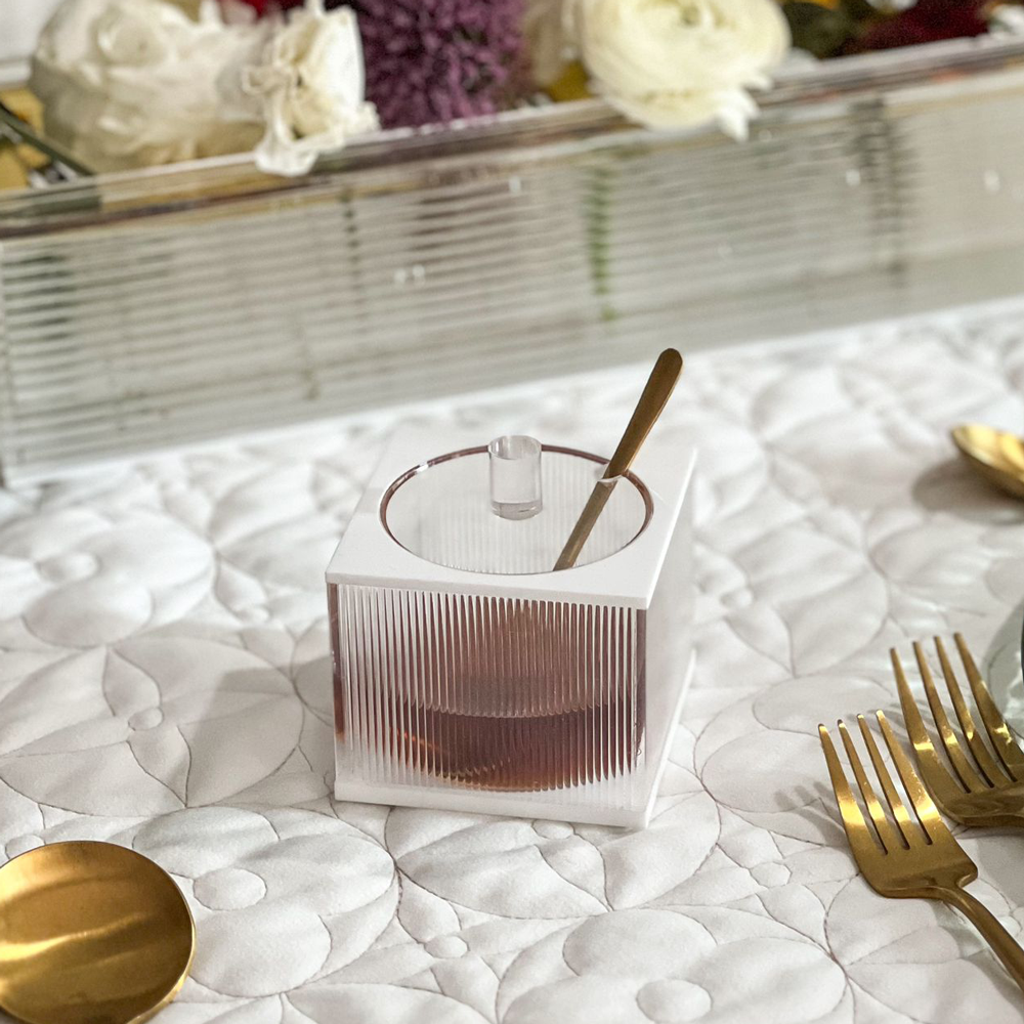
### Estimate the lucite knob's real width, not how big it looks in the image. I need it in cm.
Just about 1.2 centimeters.

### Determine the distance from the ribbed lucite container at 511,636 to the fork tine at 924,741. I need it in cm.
About 11.1 centimeters apart.

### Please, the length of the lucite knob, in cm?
Around 2.0 centimeters, longest side.

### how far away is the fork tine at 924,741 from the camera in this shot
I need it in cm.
The camera is 54.9 centimeters from the fork tine at 924,741.

